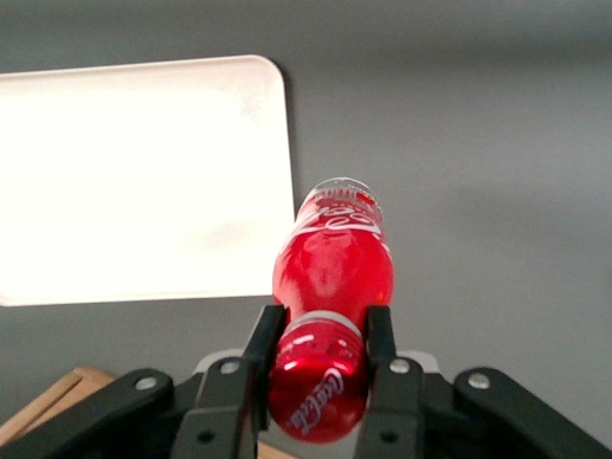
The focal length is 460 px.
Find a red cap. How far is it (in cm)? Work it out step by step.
Pixel: (317, 375)
Edges: (270, 380), (366, 380)
Size in the image = 366 − 270 = 96 px
True size ≈ 2.4 cm
Distance = focal length × true size ÷ size in the image = 460 × 2.4 ÷ 96 = 11.5 cm
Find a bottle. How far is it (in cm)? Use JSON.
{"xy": [334, 266], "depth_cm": 15.4}
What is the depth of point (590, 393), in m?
0.53
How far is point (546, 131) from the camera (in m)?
0.49
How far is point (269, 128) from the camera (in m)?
0.49
